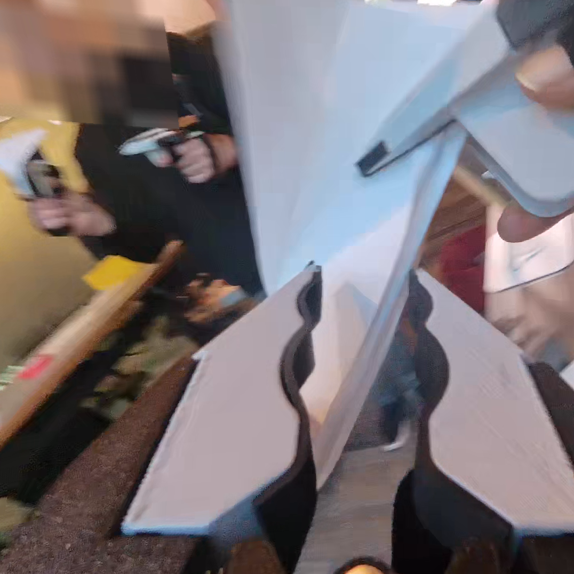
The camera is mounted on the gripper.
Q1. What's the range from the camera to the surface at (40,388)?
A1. approximately 1.3m

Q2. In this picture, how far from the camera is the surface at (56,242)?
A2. approximately 4.0m

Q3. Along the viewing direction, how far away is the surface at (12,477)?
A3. approximately 1.2m

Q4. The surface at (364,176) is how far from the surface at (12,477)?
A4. approximately 1.4m

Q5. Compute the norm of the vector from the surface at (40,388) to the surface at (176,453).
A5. approximately 1.4m

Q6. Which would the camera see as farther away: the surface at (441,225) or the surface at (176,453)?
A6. the surface at (441,225)

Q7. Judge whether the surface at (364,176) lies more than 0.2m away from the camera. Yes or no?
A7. no

